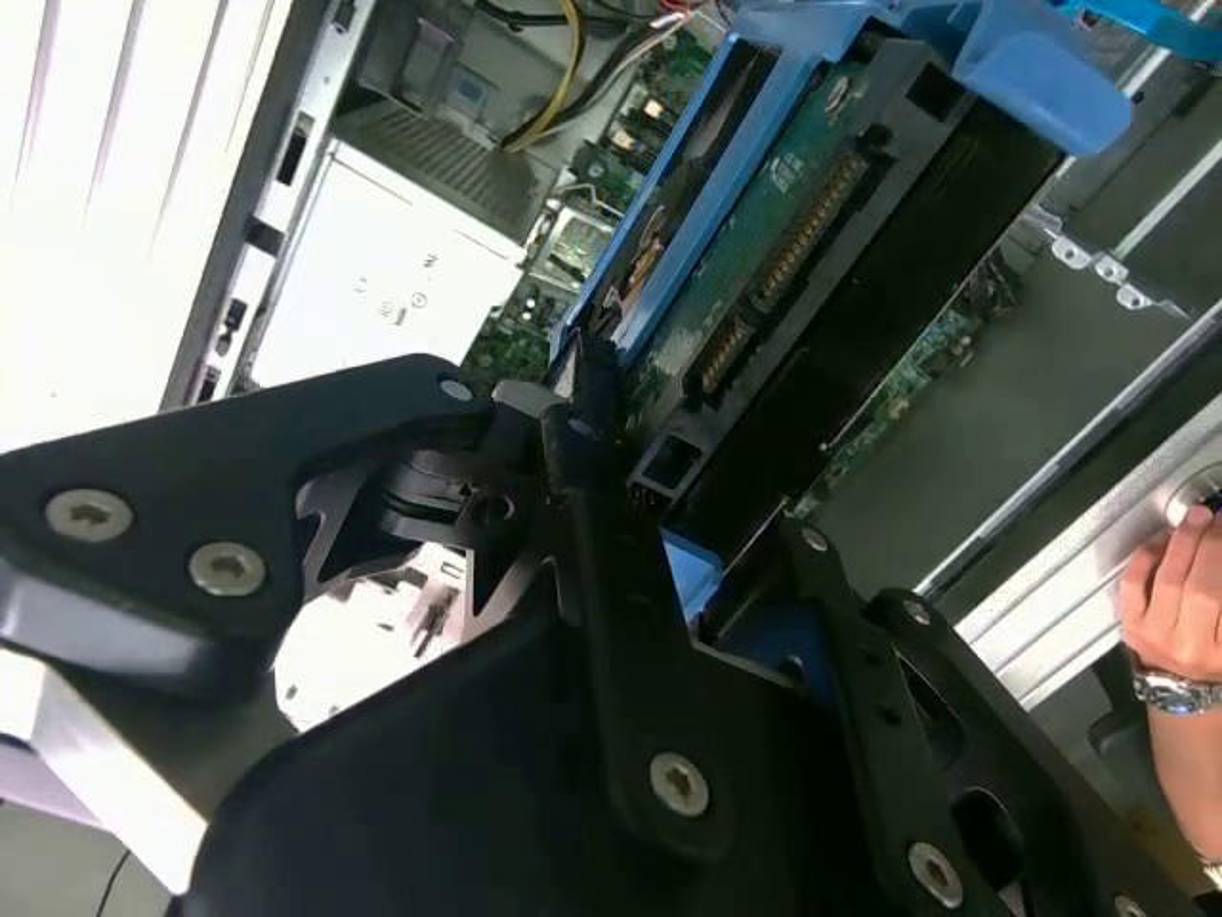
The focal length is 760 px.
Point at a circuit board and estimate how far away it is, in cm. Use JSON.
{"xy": [791, 199], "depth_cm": 10.9}
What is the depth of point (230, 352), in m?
0.306
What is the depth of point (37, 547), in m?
0.061
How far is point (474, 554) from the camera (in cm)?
10.8
